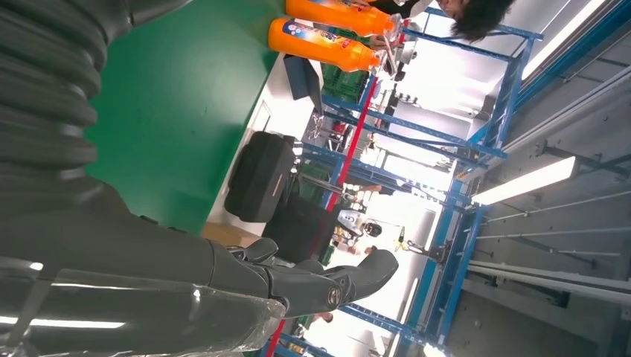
direct distance pixel <228, 236>–the bottles at <327, 44>:
528 mm
the bottles at <327, 44> vs pixel <103, 117> farther:
the bottles at <327, 44>
range to pixel <254, 159>:
892 mm
